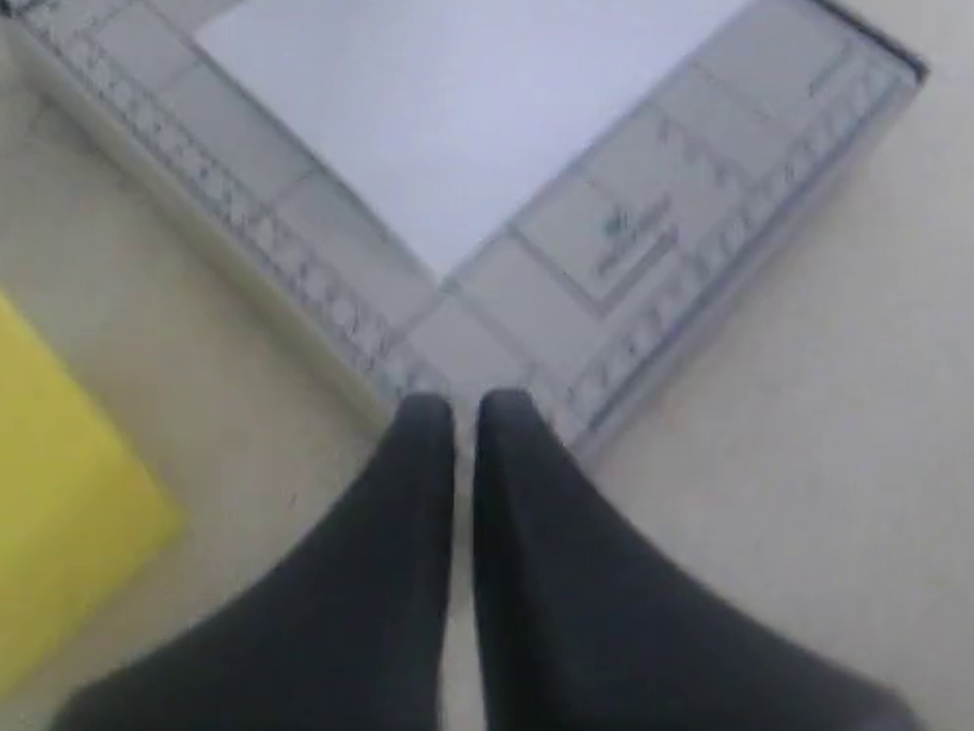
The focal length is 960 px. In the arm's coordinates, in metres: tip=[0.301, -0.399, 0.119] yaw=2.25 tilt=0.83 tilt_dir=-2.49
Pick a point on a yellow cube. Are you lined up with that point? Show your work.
Yellow cube: pixel (4, 509)
Spot straight below the gripper: (453, 636)
Offset right in the picture ~ -0.091 m
Offset up in the picture ~ 0.017 m
Picture right, in the arm's axes = (cos(yaw), sin(yaw)) = (cos(2.25), sin(2.25)) = (-0.628, 0.778)
Picture up, in the arm's axes = (-sin(yaw), cos(yaw)) = (-0.778, -0.628)
Move = offset right * picture right + offset up * picture up = -0.091 * (-0.628, 0.778) + 0.017 * (-0.778, -0.628) = (0.044, -0.081) m
Goal = tip + move = (0.301, -0.399) + (0.044, -0.081) = (0.345, -0.480) m
Length of the move = sqrt(0.044**2 + (-0.081)**2) = 0.092 m
Lined up (within 0.02 m)? 0.092 >= 0.02, so no
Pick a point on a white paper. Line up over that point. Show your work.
White paper: pixel (450, 53)
Spot straight below the gripper: (453, 636)
Offset right in the picture ~ -0.004 m
Offset up in the picture ~ 0.160 m
Picture right, in the arm's axes = (cos(yaw), sin(yaw)) = (cos(2.25), sin(2.25)) = (-0.628, 0.778)
Picture up, in the arm's axes = (-sin(yaw), cos(yaw)) = (-0.778, -0.628)
Move = offset right * picture right + offset up * picture up = -0.004 * (-0.628, 0.778) + 0.160 * (-0.778, -0.628) = (-0.122, -0.104) m
Goal = tip + move = (0.301, -0.399) + (-0.122, -0.104) = (0.179, -0.503) m
Length of the move = sqrt((-0.122)**2 + (-0.104)**2) = 0.160 m
Lined up before moving (within 0.02 m)? 0.160 >= 0.02, so no
